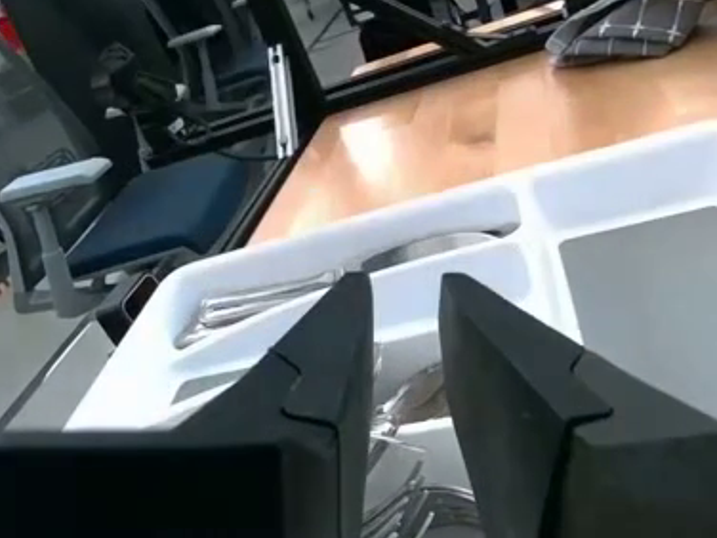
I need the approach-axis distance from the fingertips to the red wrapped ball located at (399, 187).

no red wrapped ball in view

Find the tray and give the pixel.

(656, 266)

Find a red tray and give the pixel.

no red tray visible

